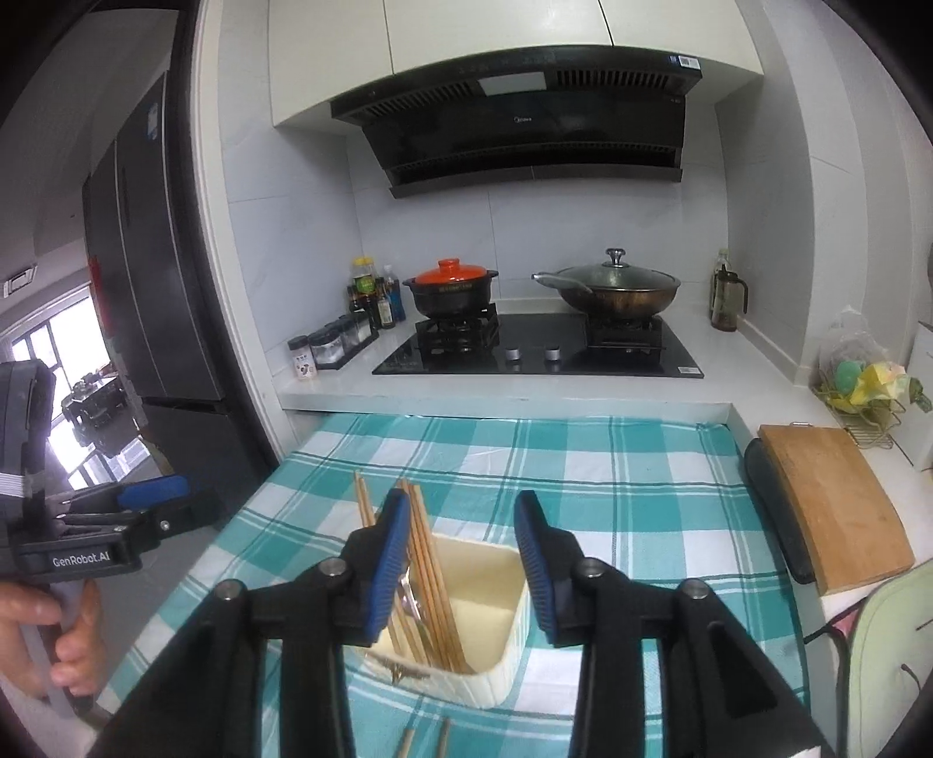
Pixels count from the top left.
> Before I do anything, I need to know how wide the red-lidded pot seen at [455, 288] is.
Maybe 208mm.
